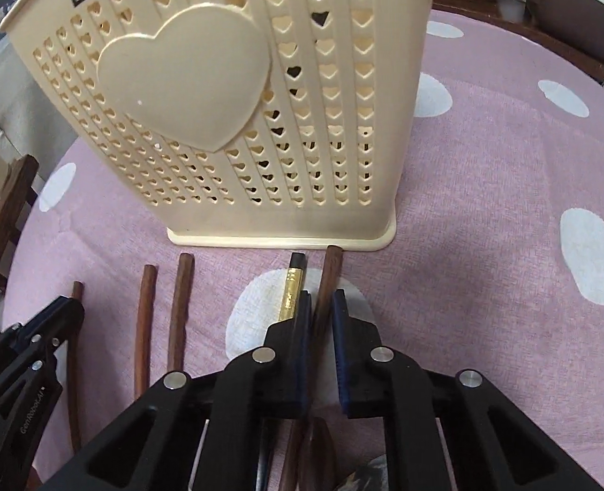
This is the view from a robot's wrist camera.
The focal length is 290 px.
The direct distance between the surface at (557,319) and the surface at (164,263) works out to 22 cm.
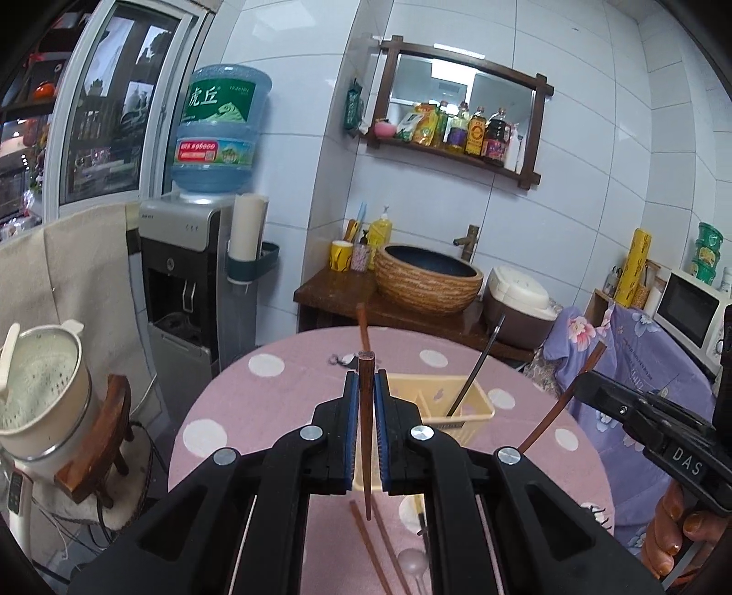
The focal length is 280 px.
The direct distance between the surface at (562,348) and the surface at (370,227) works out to 85 cm.
